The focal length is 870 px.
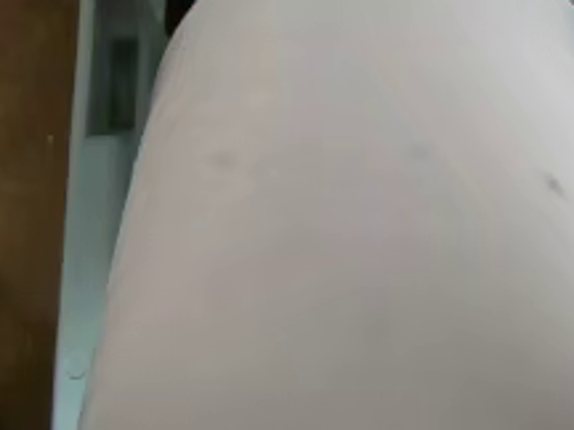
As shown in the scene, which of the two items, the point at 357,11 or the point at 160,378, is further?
the point at 357,11

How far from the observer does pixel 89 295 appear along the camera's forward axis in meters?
0.152

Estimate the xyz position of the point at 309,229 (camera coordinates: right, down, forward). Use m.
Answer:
(0.002, 0.001, 0.076)

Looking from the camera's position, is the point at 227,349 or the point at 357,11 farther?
the point at 357,11

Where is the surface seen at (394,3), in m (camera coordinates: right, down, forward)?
(0.012, -0.024, 0.096)

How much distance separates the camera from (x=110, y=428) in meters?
0.075

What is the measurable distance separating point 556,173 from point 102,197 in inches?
3.65

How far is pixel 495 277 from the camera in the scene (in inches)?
2.82

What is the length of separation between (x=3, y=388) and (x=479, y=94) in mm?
202

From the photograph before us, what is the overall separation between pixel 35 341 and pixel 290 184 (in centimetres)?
19.2

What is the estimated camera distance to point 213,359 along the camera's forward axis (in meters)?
0.072

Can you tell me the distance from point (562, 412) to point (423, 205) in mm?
21

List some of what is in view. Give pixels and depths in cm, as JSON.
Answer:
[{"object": "pink cup", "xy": [389, 295], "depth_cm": 7.0}]

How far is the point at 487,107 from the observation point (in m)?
0.085

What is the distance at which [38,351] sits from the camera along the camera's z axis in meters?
0.253

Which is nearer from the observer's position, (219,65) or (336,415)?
(336,415)

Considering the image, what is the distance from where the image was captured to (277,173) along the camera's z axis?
0.266ft

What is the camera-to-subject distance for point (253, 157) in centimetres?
8.4
